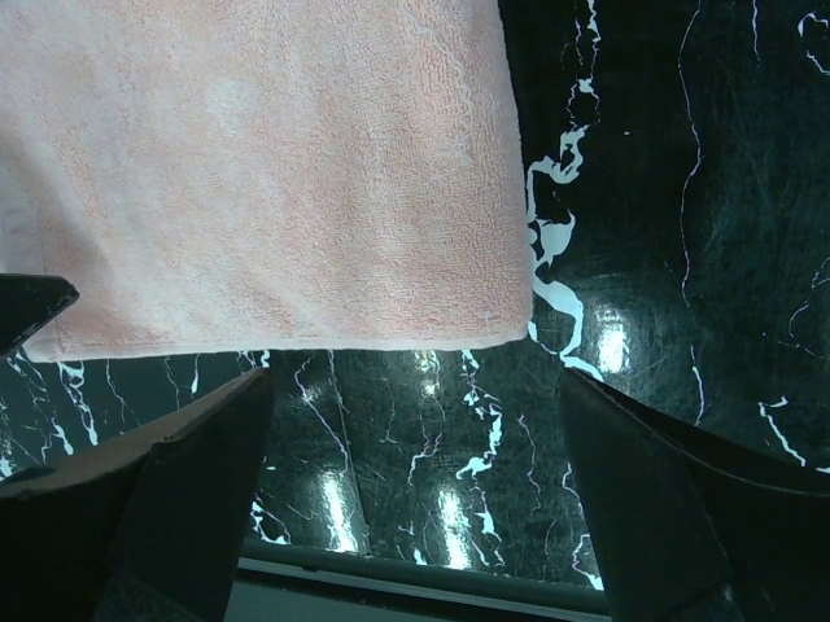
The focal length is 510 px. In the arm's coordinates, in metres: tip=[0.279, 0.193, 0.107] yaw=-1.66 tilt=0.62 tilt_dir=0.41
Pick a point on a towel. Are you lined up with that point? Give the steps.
Towel: pixel (247, 174)
Going straight down, the gripper lands at: (468, 312)
Offset right in the image ≈ -0.102 m
Offset up in the image ≈ 0.054 m
Image right, in the arm's axes = (cos(yaw), sin(yaw)) = (cos(-1.66), sin(-1.66)) = (-0.089, -0.996)
Image up, in the arm's axes = (-sin(yaw), cos(yaw)) = (0.996, -0.089)
Move = offset right * image right + offset up * image up = -0.102 * (-0.089, -0.996) + 0.054 * (0.996, -0.089) = (0.063, 0.097) m
New position = tip + move = (0.279, 0.193) + (0.063, 0.097) = (0.342, 0.290) m
Distance to move = sqrt(0.063^2 + 0.097^2) = 0.116 m
Lined up (within 0.02 m)? 0.116 >= 0.02, so no
